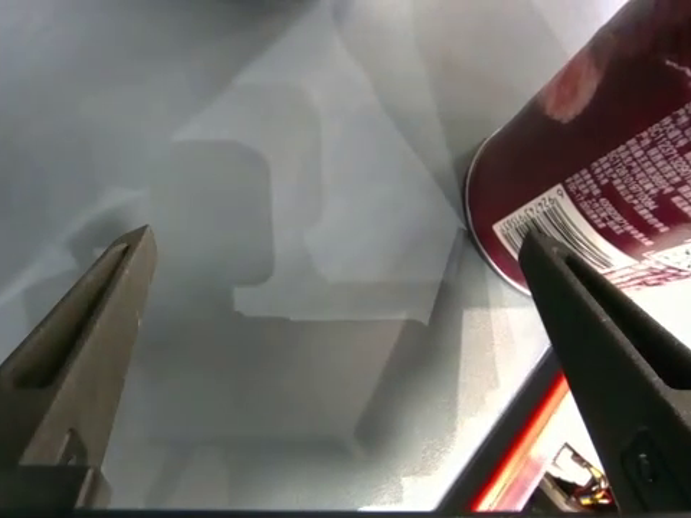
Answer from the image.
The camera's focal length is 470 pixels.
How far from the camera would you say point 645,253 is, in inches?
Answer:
Estimated at 4.5 in.
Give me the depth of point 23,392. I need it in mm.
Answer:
It's 70 mm away.
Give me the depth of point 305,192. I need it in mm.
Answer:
Somewhere near 157 mm.
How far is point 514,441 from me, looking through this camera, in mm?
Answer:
Looks like 146 mm.
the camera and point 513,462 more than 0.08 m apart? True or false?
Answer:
True.
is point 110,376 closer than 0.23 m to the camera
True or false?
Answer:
True.
